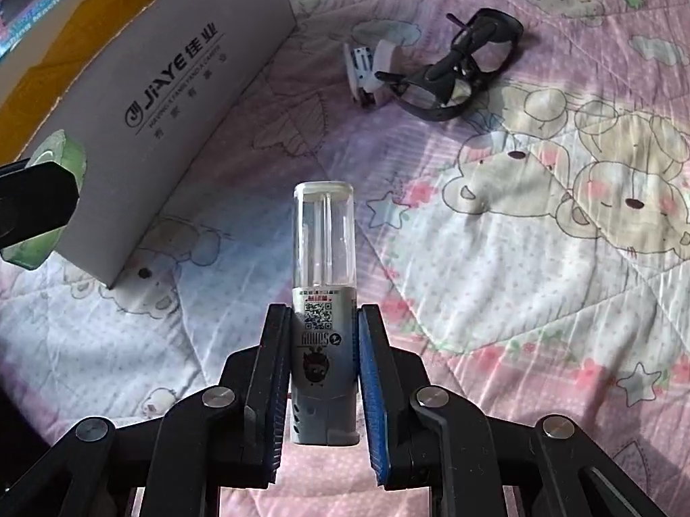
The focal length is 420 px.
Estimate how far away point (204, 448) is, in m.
0.06
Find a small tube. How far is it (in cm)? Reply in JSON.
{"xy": [325, 299], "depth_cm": 11.7}
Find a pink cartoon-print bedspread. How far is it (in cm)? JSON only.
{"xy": [630, 244], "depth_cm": 20.0}
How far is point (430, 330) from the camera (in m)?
0.21
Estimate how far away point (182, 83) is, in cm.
29.0
